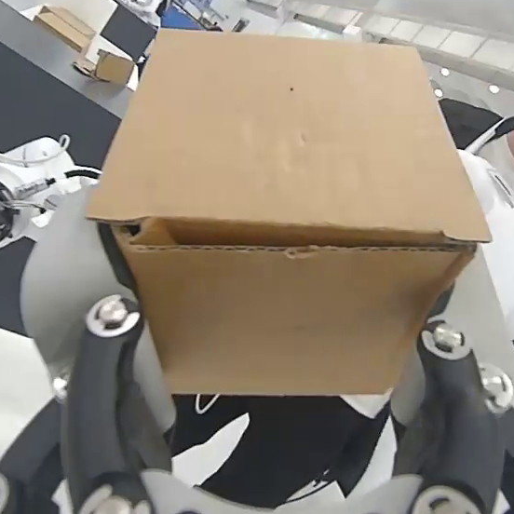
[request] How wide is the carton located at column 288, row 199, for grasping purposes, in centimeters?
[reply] 8.2 cm
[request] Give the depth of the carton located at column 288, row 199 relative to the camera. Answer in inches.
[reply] 3.7 in
